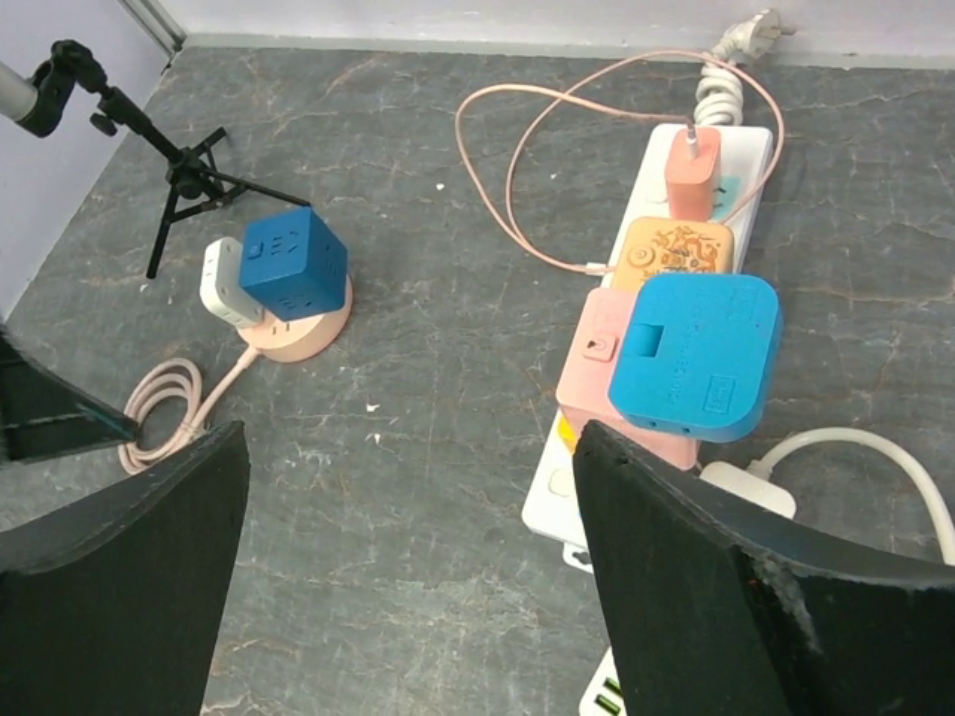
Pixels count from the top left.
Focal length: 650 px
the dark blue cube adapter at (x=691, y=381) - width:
5.5 centimetres.
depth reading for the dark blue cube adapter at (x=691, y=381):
24.1 centimetres.
